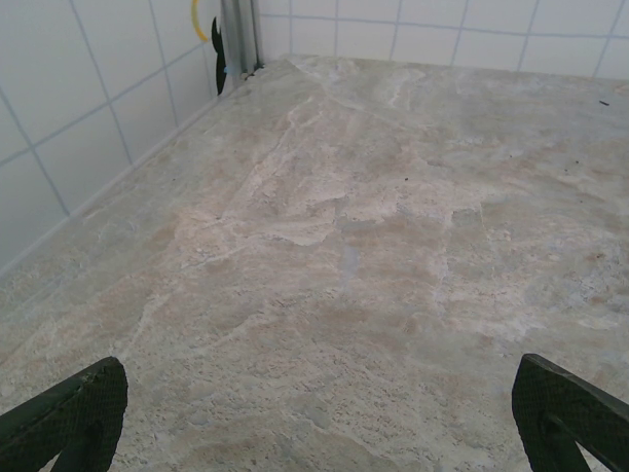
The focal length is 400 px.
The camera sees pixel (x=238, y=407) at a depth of 16.0 centimeters.
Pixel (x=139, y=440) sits 15.1 centimeters from the camera.
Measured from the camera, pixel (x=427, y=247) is 23.0 centimeters away.
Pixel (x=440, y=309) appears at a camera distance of 19.6 centimeters.
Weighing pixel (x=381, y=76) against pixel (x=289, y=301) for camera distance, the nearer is pixel (x=289, y=301).
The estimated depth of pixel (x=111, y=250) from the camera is 23.3 centimeters.
